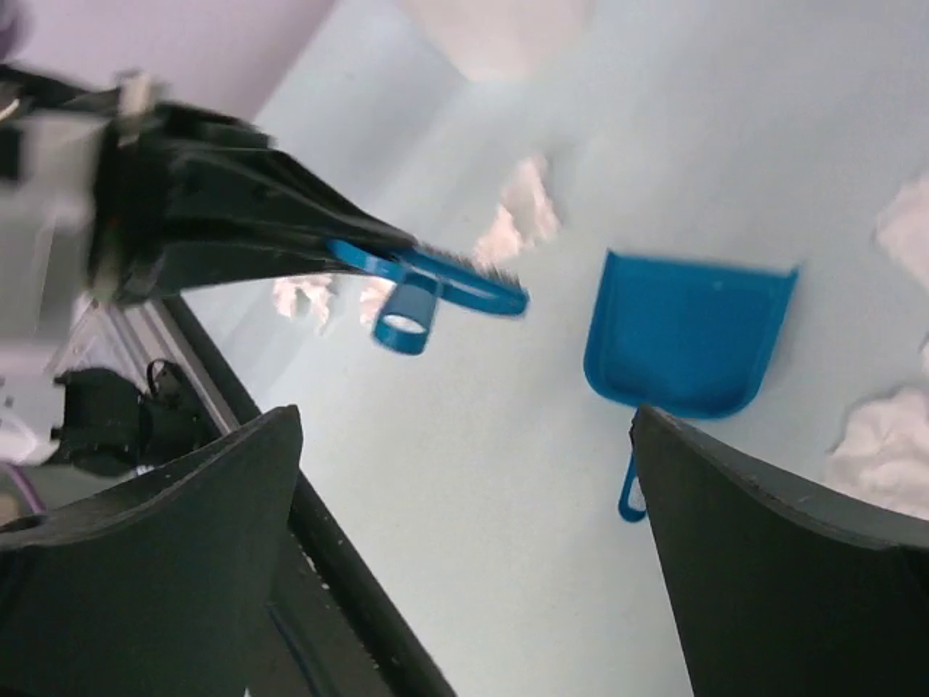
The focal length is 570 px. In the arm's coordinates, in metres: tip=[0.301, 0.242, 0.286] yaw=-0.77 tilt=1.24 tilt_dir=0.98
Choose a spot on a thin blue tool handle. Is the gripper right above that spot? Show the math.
Thin blue tool handle: at (630, 500)
Spot straight below the gripper: (658, 488)
Error right in the image ≈ -0.018 m
Error up in the image ≈ -0.007 m
Image right, in the arm's axes = (cos(yaw), sin(yaw)) = (cos(-0.77), sin(-0.77)) = (0.718, -0.696)
Image up, in the arm's axes = (-sin(yaw), cos(yaw)) = (0.696, 0.718)
Move = error right × image right + error up × image up = -0.018 × (0.718, -0.696) + (-0.007) × (0.696, 0.718) = (-0.018, 0.008) m
New position = tip + move = (0.301, 0.242) + (-0.018, 0.008) = (0.283, 0.250) m
Length of the move = √((-0.018)² + 0.008²) = 0.01970 m
Lined up (within 0.02 m)? 0.01970 < 0.02, so yes
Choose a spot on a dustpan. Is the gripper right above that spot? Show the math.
Dustpan: at (682, 337)
Spot straight below the gripper: (658, 488)
Error right in the image ≈ 0.027 m
Error up in the image ≈ 0.101 m
Image right, in the arm's axes = (cos(yaw), sin(yaw)) = (cos(-0.77), sin(-0.77)) = (0.718, -0.696)
Image up, in the arm's axes = (-sin(yaw), cos(yaw)) = (0.696, 0.718)
Move = error right × image right + error up × image up = 0.027 × (0.718, -0.696) + 0.101 × (0.696, 0.718) = (0.090, 0.054) m
New position = tip + move = (0.301, 0.242) + (0.090, 0.054) = (0.391, 0.296) m
Length of the move = √(0.090² + 0.054²) = 0.105 m
Lined up (within 0.02 m)? 0.105 ≥ 0.02, so no
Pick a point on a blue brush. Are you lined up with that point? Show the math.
Blue brush: at (427, 275)
Spot straight below the gripper: (658, 488)
Error right in the image ≈ -0.054 m
Error up in the image ≈ 0.080 m
Image right, in the arm's axes = (cos(yaw), sin(yaw)) = (cos(-0.77), sin(-0.77)) = (0.718, -0.696)
Image up, in the arm's axes = (-sin(yaw), cos(yaw)) = (0.696, 0.718)
Move = error right × image right + error up × image up = -0.054 × (0.718, -0.696) + 0.080 × (0.696, 0.718) = (0.017, 0.095) m
New position = tip + move = (0.301, 0.242) + (0.017, 0.095) = (0.318, 0.337) m
Length of the move = √(0.017² + 0.095²) = 0.097 m
Lined up (within 0.02 m)? 0.097 ≥ 0.02, so no
